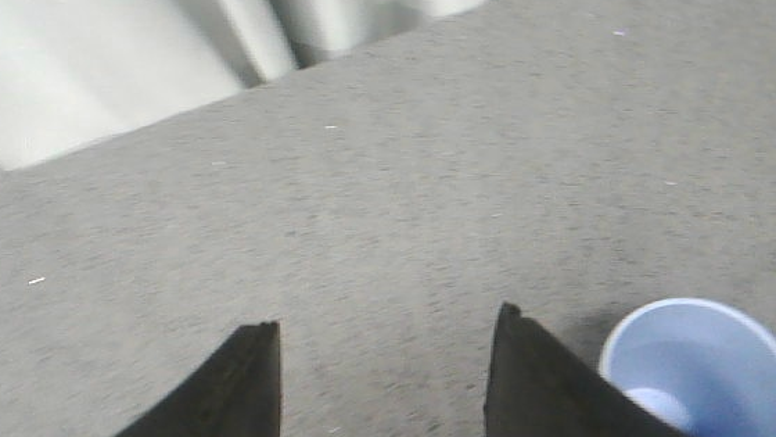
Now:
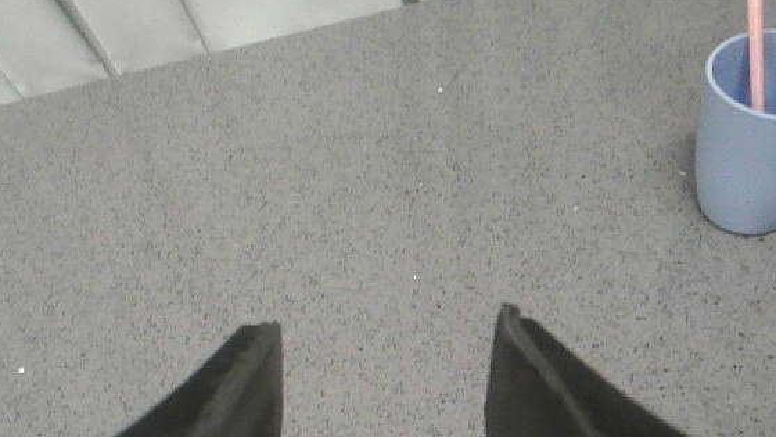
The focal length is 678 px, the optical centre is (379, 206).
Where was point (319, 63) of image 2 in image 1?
[140, 195]
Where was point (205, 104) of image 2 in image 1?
[0, 272]
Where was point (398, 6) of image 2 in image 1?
[237, 91]
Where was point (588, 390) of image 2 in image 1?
on the gripper
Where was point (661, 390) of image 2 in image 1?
out of view
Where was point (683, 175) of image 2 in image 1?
hidden
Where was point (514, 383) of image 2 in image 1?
on the gripper
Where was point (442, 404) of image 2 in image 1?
out of view
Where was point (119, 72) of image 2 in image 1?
out of view
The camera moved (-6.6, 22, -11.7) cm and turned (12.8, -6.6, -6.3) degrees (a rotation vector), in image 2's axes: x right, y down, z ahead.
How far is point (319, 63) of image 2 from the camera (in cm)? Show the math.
Match in image 1: (140, 195)
Lens distortion: small
Corrected for the turn = (140, 195) rotated by (-12.8, 6.6, 6.3) degrees = (216, 324)
Shift in y = 324 - 63 = 261 px
Pixels from centre = 324 - 206 = 118 px
Depth = (focal length * move down - pixels from centre * move ahead) / shift = (678 * 22 - 118 * (-11.7)) / 261 = (14916 - (-1380.6)) / 261 = 16296.6 / 261 = 62.4 cm
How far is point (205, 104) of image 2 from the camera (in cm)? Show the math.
Match in image 1: (0, 272)
Lens distortion: small
Corrected for the turn = (0, 272) rotated by (-12.8, 6.6, 6.3) degrees = (71, 384)
Shift in y = 384 - 104 = 280 px
Pixels from centre = 384 - 206 = 178 px
Depth = (focal length * move down - pixels from centre * move ahead) / shift = (678 * 22 - 178 * (-11.7)) / 280 = (14916 - (-2082.6)) / 280 = 16998.6 / 280 = 60.7 cm
